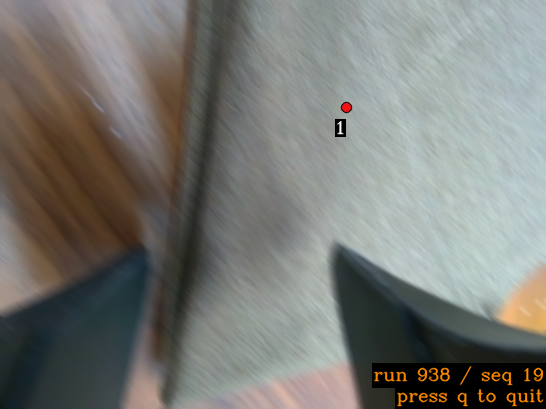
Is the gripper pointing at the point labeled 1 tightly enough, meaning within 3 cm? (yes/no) no
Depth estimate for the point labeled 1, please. about 16 cm
